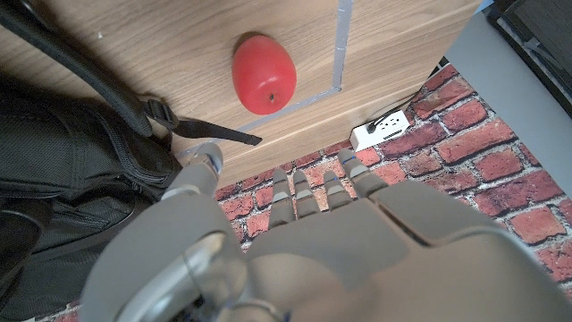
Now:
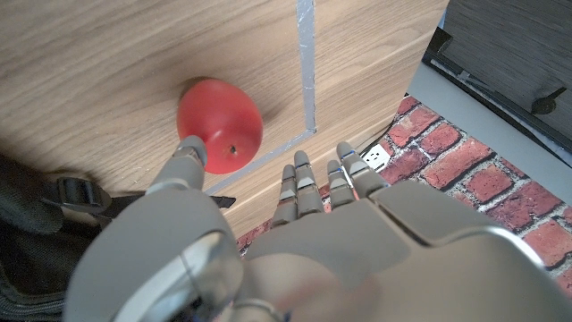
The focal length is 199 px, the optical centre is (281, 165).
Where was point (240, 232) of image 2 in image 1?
[261, 169]
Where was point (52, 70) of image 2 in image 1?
[155, 19]
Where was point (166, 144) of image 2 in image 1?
[218, 84]
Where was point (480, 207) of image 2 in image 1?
[482, 185]
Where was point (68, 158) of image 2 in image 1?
[152, 86]
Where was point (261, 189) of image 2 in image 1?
[284, 134]
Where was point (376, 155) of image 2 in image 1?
[396, 120]
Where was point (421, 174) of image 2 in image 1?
[435, 147]
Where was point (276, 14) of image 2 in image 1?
out of view
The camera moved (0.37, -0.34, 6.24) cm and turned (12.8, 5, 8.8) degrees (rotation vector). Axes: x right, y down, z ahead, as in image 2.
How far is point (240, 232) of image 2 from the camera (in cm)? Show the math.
Same point in image 1: (261, 169)
Lens distortion: small, but non-square pixels can throw off triangulation
Depth: about 51.6 cm
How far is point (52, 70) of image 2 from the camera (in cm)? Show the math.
Same point in image 1: (155, 19)
Lens distortion: small, but non-square pixels can throw off triangulation
Depth: about 13.2 cm
